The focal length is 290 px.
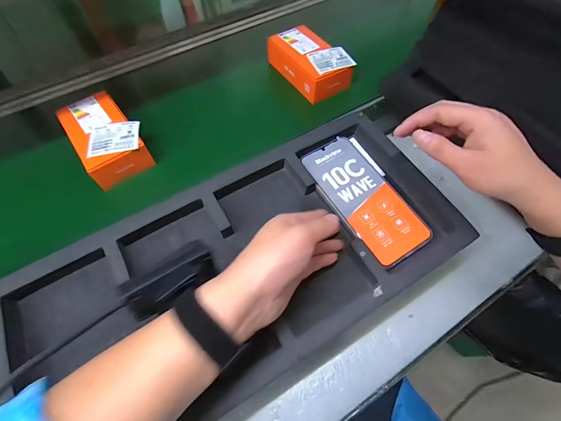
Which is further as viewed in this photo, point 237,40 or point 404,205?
point 237,40

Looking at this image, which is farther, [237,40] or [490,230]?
[237,40]

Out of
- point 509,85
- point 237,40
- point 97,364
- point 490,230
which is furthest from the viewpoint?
point 237,40

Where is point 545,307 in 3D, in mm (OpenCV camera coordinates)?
(513, 187, 564)

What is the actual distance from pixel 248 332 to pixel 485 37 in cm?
49.0

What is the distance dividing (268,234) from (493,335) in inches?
27.17

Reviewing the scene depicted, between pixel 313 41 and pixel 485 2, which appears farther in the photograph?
pixel 313 41

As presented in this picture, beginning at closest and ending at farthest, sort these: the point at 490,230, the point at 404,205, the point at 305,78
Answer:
the point at 404,205 < the point at 490,230 < the point at 305,78

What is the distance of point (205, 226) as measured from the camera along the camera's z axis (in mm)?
337

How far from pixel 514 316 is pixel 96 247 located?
2.546 ft

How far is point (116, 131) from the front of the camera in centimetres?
50.6

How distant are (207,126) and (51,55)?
0.963 meters

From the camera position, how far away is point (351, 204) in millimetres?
350

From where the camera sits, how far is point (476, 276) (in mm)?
437

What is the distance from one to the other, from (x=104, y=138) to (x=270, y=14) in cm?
53.6

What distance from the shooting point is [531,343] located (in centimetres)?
59.6

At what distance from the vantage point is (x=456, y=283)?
0.435 meters

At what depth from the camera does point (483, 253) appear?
445 mm

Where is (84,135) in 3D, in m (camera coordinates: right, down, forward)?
(-0.343, -0.131, 0.502)

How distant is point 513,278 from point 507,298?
247 millimetres

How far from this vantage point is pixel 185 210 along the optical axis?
13.35 inches

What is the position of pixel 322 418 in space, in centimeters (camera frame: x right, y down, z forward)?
(5.1, 25.3, 35.3)

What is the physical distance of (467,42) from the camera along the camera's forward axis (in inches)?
16.81
